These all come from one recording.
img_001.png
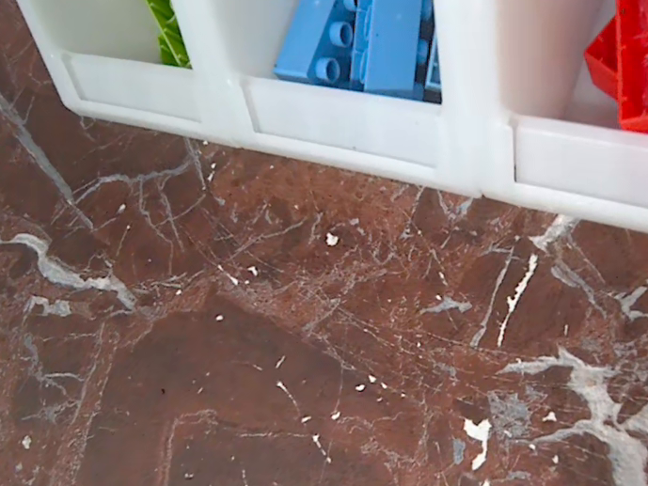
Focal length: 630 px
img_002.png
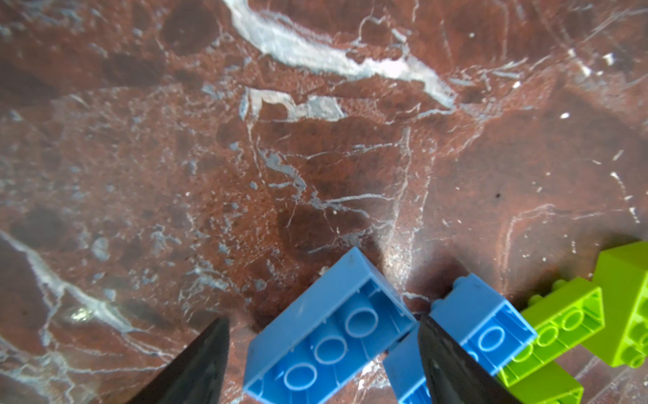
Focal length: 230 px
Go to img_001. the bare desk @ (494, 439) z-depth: 22 centimetres
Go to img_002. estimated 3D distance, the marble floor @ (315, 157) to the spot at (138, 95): 6 centimetres
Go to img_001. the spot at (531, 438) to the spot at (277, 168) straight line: 18 centimetres
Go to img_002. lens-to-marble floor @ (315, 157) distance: 9 centimetres
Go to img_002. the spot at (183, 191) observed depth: 8 centimetres
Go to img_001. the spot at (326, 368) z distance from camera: 27 centimetres
